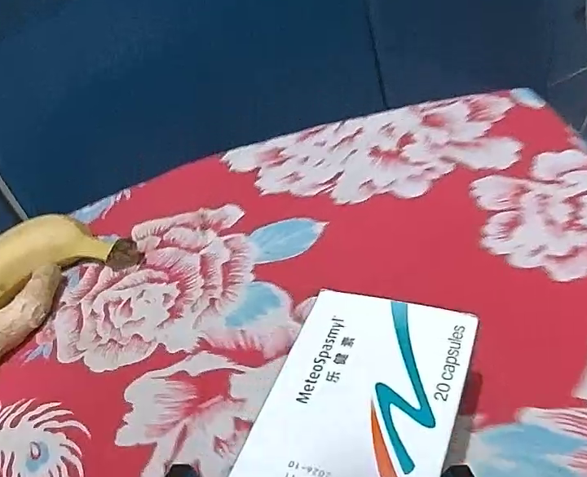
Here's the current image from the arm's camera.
range to the surface at (434, 90):
27.6 inches
camera depth of the surface at (379, 451):
4.3 inches
the surface at (108, 458) z distance from camera:
6.9 inches
